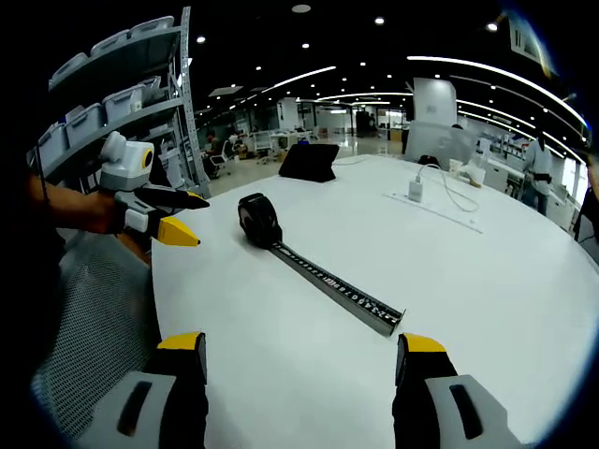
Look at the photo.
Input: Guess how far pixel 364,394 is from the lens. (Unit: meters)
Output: 0.132m
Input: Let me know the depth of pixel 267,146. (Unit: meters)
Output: 4.954m
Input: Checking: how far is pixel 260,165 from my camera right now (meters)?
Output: 4.441m
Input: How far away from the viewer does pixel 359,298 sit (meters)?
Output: 0.220m
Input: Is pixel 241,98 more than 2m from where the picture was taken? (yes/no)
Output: yes
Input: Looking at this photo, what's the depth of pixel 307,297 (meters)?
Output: 0.243m
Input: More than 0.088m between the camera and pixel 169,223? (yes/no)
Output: yes
